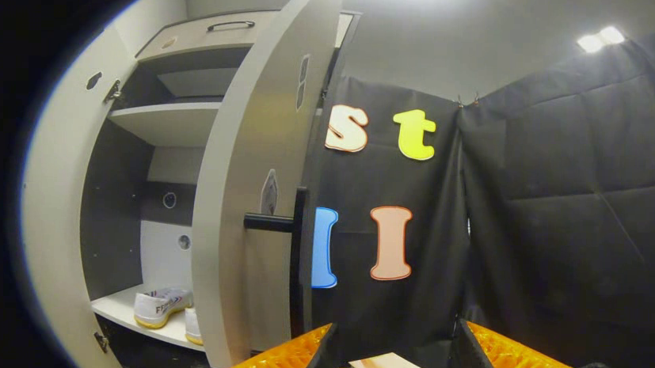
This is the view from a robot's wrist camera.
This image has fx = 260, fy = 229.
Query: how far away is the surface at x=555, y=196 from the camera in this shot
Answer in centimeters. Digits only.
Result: 46.2
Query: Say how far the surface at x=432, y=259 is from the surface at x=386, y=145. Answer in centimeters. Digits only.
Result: 56.1
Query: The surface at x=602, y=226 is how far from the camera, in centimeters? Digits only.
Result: 30.0
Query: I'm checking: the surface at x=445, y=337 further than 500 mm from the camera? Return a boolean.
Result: true
